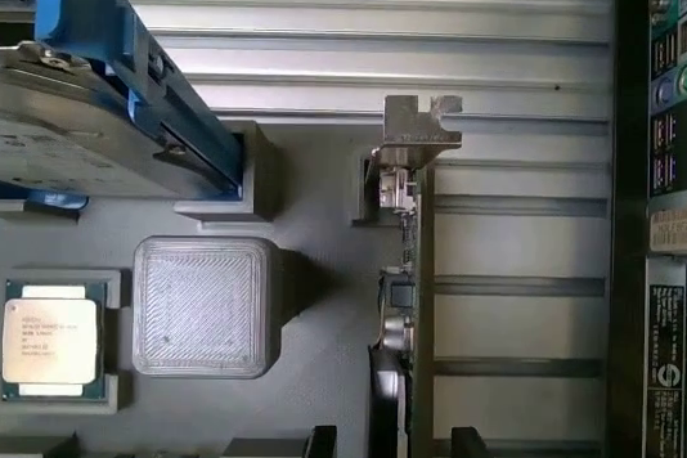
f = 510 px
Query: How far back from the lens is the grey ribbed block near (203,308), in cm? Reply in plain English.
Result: From the viewpoint of this photo, the grey ribbed block near (203,308) is 9.8 cm away.
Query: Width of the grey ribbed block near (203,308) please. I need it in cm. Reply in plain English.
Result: In reality, the grey ribbed block near (203,308) is 2.9 cm wide.
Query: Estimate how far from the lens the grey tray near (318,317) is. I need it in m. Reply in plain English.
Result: The distance between the lens and the grey tray near (318,317) is 0.238 m.
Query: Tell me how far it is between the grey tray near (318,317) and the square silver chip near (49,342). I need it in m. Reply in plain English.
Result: From the grey tray near (318,317) to the square silver chip near (49,342) it is 0.118 m.
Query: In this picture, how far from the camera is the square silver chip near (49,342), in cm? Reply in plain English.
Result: Along the camera's viewing axis, the square silver chip near (49,342) is 21.9 cm out.
